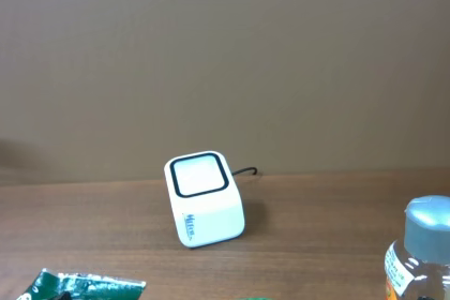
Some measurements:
If you stuck a marker halfway between the pale green packet seen at (104,295) and the white scanner, which side of the marker would the pale green packet seen at (104,295) be on, left or right?

Left.

If you average the pixel positions of the pale green packet seen at (104,295) and the white scanner, is the result to the left or right of the white scanner?

Left.

If this image loads line by line from the bottom up, which of the pale green packet seen at (104,295) or the white scanner appears on screen first?

The pale green packet.

